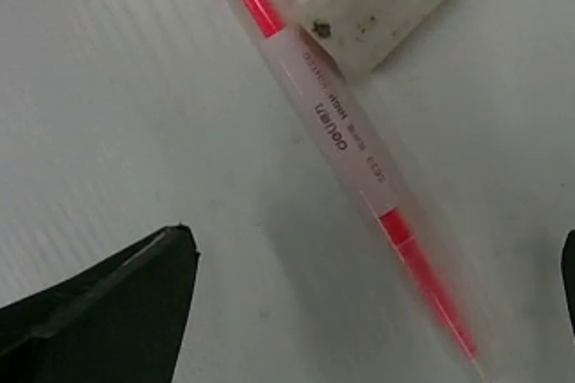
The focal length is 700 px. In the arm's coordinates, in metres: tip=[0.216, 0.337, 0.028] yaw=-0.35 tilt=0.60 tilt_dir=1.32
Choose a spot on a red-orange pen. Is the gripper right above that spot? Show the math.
Red-orange pen: at (339, 125)
Spot straight below the gripper: (382, 208)
Offset right in the picture ≈ -0.010 m
Offset up in the picture ≈ 0.020 m
Picture right, in the arm's axes = (cos(yaw), sin(yaw)) = (cos(-0.35), sin(-0.35)) = (0.939, -0.343)
Picture up, in the arm's axes = (-sin(yaw), cos(yaw)) = (0.343, 0.939)
Move = offset right × picture right + offset up × picture up = -0.010 × (0.939, -0.343) + 0.020 × (0.343, 0.939) = (-0.003, 0.022) m
Goal = tip + move = (0.216, 0.337) + (-0.003, 0.022) = (0.213, 0.359) m
Length of the move = √((-0.003)² + 0.022²) = 0.022 m
Lined up (within 0.02 m)? 0.022 ≥ 0.02, so no
